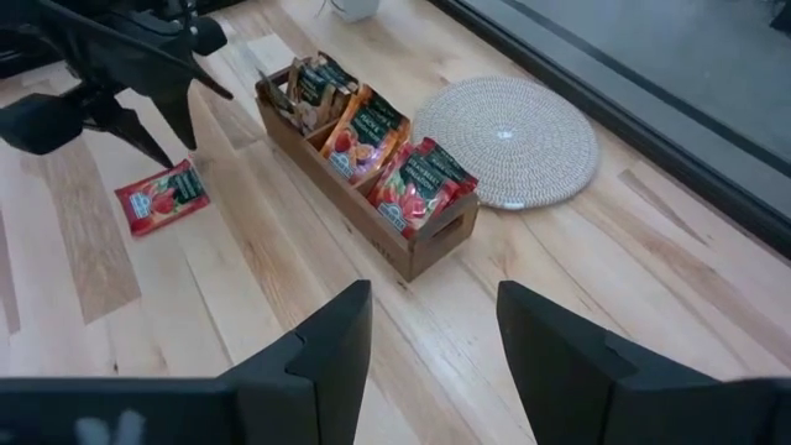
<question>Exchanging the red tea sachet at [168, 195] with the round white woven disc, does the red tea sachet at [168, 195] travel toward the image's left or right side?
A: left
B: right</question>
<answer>B: right</answer>
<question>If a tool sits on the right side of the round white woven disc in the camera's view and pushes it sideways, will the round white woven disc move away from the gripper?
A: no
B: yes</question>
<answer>A: no</answer>
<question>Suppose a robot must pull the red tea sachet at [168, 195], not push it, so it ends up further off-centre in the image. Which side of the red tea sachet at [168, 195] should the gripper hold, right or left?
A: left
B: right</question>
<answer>A: left</answer>
